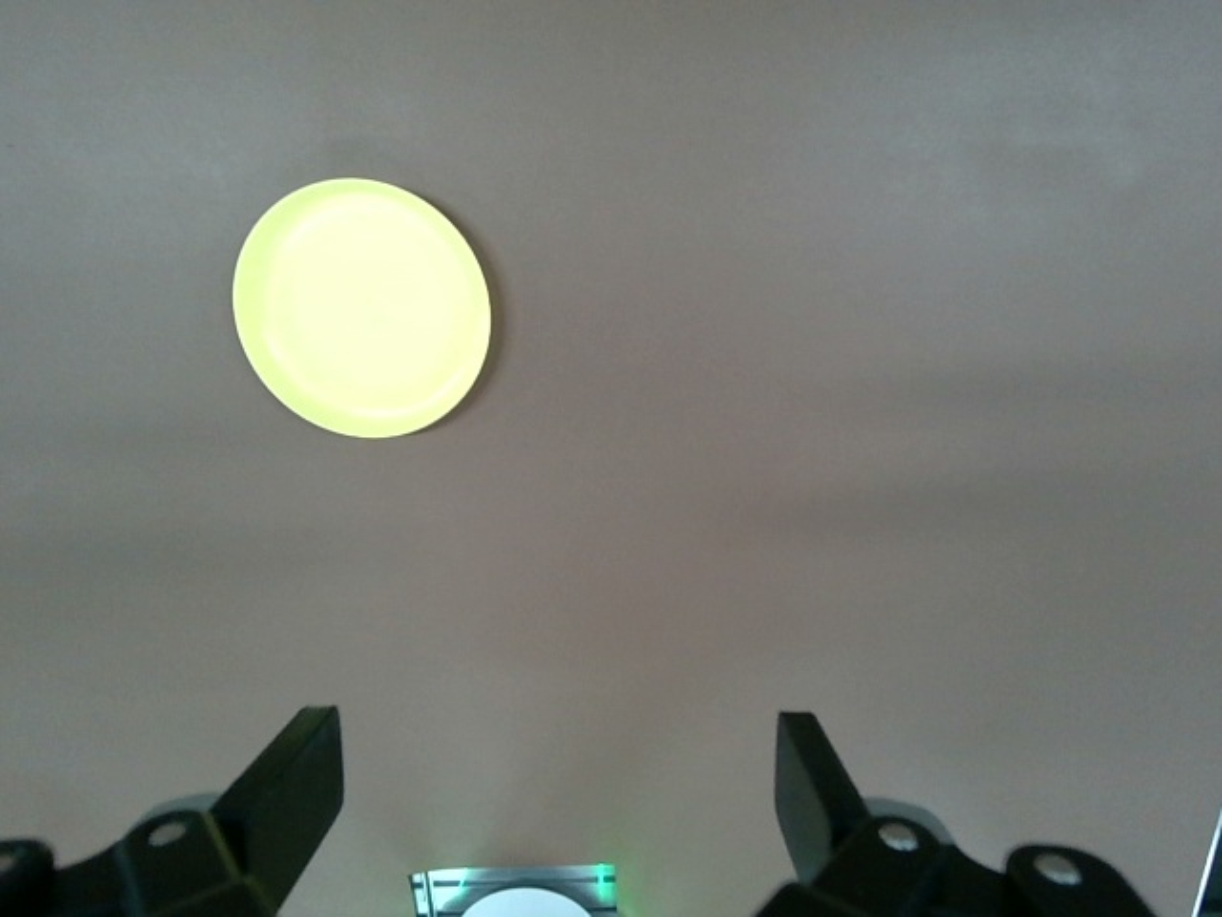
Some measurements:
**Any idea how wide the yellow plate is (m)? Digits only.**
0.185

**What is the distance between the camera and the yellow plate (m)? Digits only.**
0.547

